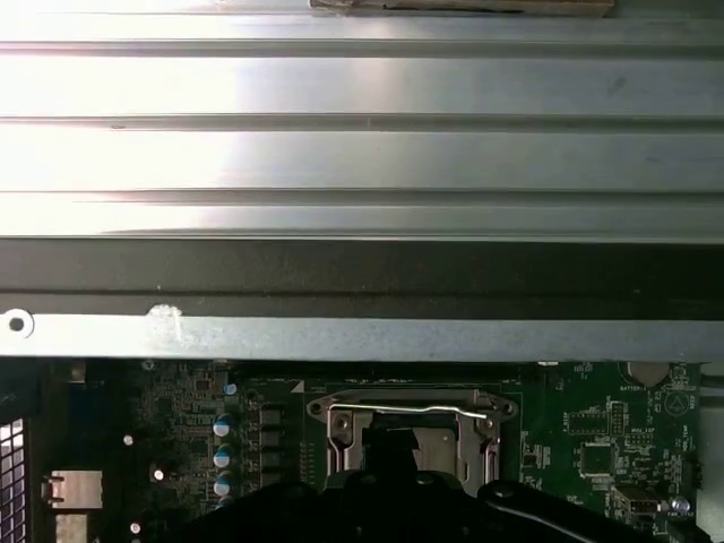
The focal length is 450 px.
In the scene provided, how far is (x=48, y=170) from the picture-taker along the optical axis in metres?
0.24

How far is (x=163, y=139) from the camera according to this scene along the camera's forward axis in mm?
245

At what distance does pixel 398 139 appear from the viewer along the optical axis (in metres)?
0.25

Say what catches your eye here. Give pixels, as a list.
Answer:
- wire lever (403, 410)

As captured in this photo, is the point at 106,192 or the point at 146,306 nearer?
the point at 146,306

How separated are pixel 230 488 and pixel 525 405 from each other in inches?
5.99

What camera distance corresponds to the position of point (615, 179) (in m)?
0.25

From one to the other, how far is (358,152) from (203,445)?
0.17m

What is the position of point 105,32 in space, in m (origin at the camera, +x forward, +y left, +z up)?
(0.238, 0.138, 0.132)

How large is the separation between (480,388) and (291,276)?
177 millimetres

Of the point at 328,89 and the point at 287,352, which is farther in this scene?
the point at 328,89

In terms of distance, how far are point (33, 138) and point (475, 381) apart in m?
0.27

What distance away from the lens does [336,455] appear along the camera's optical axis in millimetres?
219

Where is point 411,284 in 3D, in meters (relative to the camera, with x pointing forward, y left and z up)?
(0.070, -0.008, -0.001)

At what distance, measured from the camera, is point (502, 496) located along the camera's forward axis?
110mm

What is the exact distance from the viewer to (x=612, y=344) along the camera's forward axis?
0.07 m

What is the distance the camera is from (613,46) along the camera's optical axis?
0.24 metres

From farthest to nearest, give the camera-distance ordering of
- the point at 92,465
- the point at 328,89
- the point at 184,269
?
1. the point at 328,89
2. the point at 92,465
3. the point at 184,269
